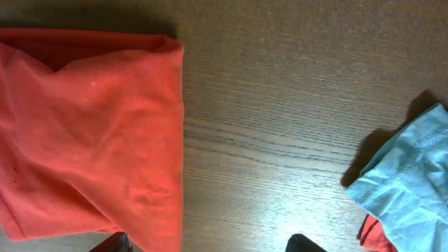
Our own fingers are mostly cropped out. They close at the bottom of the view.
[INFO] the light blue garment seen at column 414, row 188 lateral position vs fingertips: 166 mm to the right
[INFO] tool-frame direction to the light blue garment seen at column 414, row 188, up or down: down
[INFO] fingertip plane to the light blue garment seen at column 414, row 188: 114 mm
